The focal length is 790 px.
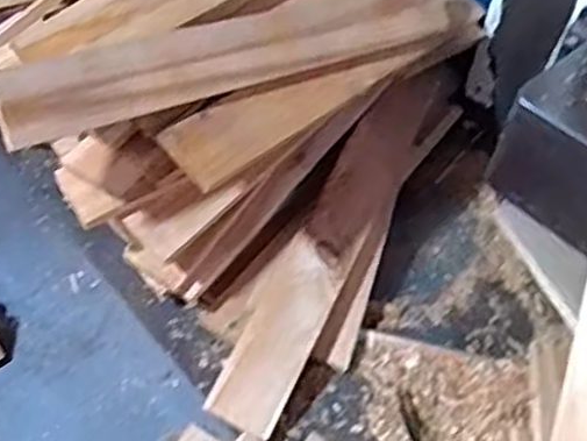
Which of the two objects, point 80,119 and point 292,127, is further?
point 292,127

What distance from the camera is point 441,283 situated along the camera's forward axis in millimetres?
908

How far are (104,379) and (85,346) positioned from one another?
4.4cm

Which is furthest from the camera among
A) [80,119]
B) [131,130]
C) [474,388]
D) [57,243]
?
[57,243]

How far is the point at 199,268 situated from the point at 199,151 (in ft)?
0.50

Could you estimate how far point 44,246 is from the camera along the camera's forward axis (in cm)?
89.7

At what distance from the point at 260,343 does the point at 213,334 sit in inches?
2.50

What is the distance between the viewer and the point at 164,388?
31.57 inches

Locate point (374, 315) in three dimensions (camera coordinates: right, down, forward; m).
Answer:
(0.085, 0.099, 0.868)

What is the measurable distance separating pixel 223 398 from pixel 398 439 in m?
0.17

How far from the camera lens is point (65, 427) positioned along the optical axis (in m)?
0.77

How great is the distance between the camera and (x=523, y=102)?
0.73m

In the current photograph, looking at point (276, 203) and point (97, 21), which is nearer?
point (97, 21)

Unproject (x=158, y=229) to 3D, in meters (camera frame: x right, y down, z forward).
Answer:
(-0.133, 0.008, 0.770)

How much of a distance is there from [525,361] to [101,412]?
42.2 centimetres

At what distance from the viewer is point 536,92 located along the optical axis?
75.4 cm

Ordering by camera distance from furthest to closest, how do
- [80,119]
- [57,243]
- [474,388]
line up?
1. [57,243]
2. [474,388]
3. [80,119]

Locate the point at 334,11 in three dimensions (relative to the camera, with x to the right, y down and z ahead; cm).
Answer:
(4.2, -21.6, 79.7)

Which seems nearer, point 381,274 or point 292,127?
point 292,127

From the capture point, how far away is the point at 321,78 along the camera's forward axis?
772mm

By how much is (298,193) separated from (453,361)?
0.24m

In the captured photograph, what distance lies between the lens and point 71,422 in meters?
0.77

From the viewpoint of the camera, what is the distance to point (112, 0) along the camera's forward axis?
0.70 metres
